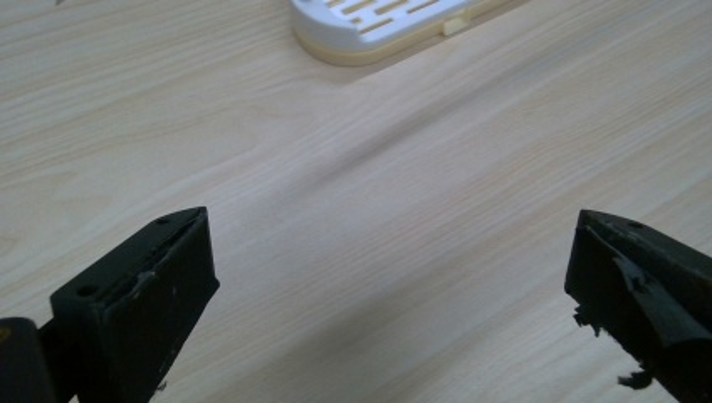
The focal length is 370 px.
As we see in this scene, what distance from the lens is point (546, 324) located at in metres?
0.155

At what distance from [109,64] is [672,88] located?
0.313m

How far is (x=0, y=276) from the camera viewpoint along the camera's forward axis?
15.6cm

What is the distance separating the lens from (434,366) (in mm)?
147

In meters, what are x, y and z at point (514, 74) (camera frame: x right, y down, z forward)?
(0.089, -0.072, 0.204)

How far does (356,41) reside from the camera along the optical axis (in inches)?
7.51

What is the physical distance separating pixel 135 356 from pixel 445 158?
0.154m

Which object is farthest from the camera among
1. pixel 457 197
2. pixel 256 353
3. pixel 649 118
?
pixel 649 118

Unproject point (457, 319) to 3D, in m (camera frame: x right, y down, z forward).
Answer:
(0.043, 0.050, 0.154)

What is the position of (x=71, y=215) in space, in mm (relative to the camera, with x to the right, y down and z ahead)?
(-131, 6, 167)

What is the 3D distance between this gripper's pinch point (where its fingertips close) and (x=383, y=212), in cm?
5.8

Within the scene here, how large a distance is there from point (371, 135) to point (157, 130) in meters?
0.109

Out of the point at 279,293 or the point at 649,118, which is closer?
the point at 279,293

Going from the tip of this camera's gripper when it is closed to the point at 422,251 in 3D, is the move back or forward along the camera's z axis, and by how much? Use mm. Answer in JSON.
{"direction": "forward", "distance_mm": 51}

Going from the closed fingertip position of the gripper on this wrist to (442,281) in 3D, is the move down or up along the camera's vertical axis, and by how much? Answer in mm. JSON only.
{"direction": "down", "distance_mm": 27}

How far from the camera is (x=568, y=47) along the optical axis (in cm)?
21.3

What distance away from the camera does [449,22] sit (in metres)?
0.209

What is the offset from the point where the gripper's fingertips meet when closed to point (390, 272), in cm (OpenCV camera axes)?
(0.5, 2.4, 4.7)

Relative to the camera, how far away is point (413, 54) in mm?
207

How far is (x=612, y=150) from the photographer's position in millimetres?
188

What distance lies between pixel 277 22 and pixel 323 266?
0.479 ft

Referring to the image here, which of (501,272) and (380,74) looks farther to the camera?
(380,74)

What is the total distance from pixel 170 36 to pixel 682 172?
0.284 meters

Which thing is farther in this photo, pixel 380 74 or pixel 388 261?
pixel 380 74

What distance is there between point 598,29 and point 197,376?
0.283 meters

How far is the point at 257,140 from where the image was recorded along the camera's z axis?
0.602 ft

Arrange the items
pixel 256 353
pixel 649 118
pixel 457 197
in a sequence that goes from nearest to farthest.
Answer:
pixel 256 353
pixel 457 197
pixel 649 118
